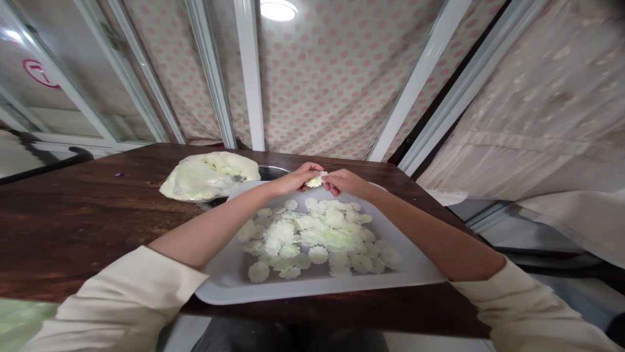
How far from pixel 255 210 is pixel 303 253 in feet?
0.479

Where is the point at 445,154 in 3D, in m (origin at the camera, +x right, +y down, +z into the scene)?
(0.618, -0.130, 0.677)

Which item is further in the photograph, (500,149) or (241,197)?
(500,149)

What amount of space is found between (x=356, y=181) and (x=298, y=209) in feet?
0.609

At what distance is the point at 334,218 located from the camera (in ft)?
1.120

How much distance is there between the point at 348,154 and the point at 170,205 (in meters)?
0.777

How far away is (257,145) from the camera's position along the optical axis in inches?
29.65

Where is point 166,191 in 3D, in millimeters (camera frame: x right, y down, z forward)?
(-356, 50, 389)

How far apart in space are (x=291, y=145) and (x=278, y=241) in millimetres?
660

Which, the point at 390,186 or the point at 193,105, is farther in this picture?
the point at 193,105

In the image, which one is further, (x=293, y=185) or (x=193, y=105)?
(x=193, y=105)

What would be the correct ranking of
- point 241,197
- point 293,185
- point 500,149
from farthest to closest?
point 500,149, point 293,185, point 241,197

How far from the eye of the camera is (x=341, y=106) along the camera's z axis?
0.666 m

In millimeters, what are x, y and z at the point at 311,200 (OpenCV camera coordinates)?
(14, 83, 400)

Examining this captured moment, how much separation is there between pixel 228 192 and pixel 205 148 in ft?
1.977

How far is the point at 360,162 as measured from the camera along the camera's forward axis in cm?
76.0

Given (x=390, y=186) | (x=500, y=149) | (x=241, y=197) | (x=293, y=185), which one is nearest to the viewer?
(x=241, y=197)

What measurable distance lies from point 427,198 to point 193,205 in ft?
2.270

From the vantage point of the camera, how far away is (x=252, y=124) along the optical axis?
67.2 cm

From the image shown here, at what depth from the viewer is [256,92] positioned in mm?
594

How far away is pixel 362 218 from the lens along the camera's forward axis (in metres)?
0.373

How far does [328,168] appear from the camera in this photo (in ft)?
2.210

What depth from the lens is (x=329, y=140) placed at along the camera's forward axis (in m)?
0.779
